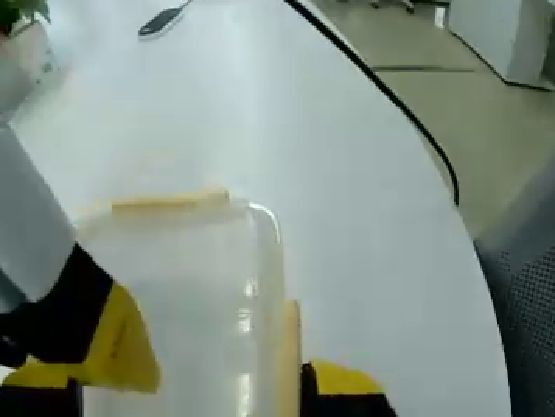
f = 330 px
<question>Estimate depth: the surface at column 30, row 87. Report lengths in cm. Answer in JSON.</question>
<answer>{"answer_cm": 39.9}</answer>
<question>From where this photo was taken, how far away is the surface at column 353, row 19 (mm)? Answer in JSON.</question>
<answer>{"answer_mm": 2609}</answer>
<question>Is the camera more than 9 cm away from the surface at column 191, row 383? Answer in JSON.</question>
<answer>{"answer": true}</answer>
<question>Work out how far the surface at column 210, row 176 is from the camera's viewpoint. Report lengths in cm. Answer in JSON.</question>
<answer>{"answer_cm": 26.7}</answer>
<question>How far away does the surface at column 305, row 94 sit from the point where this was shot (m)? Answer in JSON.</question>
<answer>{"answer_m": 0.334}</answer>
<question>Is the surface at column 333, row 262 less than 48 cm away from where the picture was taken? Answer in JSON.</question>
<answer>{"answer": true}</answer>
